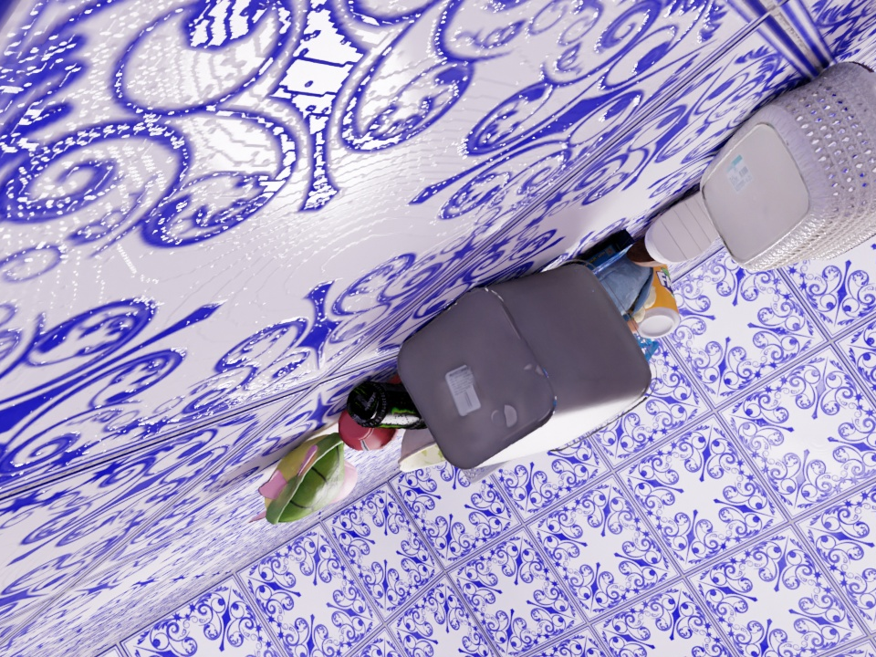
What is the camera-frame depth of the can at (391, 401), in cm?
98.4
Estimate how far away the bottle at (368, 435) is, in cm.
106.1
